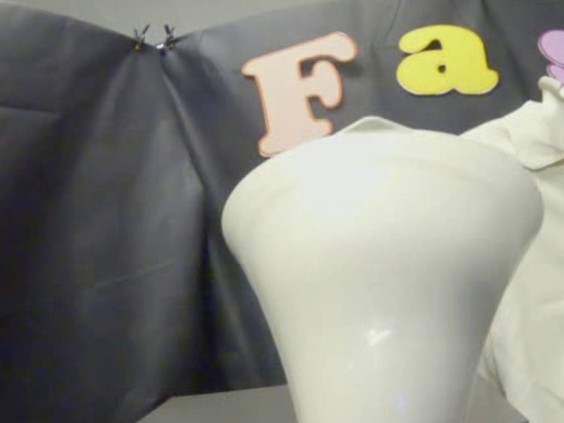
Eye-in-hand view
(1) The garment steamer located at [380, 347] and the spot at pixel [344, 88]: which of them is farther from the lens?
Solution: The spot at pixel [344, 88].
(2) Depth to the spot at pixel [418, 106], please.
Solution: Approx. 85.8cm.
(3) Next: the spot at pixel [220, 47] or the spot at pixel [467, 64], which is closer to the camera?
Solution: The spot at pixel [467, 64].
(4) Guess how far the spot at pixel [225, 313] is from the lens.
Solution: Approx. 85.4cm.
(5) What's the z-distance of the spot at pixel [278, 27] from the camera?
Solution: Approx. 97.4cm.
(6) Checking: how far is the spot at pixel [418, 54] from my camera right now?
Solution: Approx. 88.5cm.
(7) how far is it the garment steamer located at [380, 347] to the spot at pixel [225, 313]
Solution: Approx. 80.5cm.
